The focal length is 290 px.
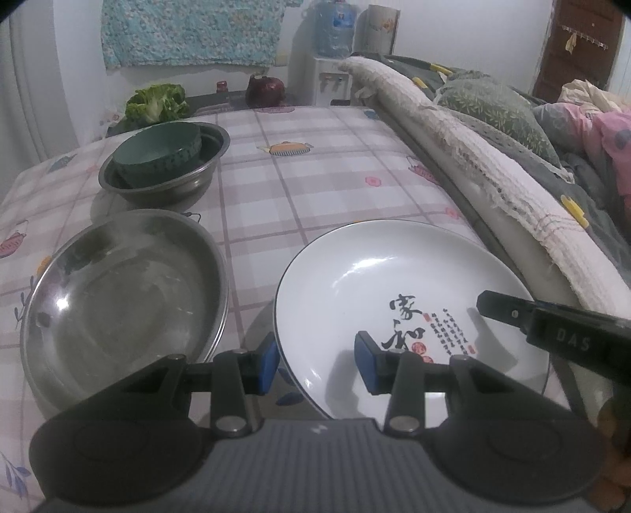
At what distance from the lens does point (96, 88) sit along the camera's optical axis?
1224 millimetres

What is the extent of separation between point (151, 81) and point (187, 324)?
2125 millimetres

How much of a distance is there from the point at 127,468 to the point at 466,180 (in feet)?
1.472

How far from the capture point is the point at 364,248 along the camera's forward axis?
211mm

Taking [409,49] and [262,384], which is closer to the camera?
[262,384]

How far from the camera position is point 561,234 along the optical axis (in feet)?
0.818

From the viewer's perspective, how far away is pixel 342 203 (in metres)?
0.323

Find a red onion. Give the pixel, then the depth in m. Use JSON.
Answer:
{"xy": [265, 88], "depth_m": 0.578}

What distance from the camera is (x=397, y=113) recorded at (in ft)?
1.707

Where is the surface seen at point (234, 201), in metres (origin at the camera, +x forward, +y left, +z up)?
(0.312, 0.093, 0.075)

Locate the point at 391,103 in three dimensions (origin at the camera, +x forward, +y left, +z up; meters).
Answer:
(0.532, -0.156, 0.344)

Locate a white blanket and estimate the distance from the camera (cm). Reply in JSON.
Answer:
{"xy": [493, 165], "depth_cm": 34.2}

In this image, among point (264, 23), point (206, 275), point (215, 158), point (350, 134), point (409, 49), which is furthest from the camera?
point (409, 49)

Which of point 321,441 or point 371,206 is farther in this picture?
point 371,206

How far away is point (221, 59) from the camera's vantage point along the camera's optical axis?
60.16 inches

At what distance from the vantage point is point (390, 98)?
52.3 centimetres

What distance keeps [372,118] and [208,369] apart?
1.832 ft

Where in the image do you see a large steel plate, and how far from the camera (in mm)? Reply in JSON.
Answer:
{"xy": [118, 292], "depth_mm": 215}

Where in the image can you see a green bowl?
[157, 152]

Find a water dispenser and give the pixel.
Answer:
(329,51)

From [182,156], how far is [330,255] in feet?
0.684

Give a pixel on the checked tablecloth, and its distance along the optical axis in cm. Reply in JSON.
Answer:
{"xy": [315, 178], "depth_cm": 35.2}

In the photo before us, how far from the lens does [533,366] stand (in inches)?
5.87
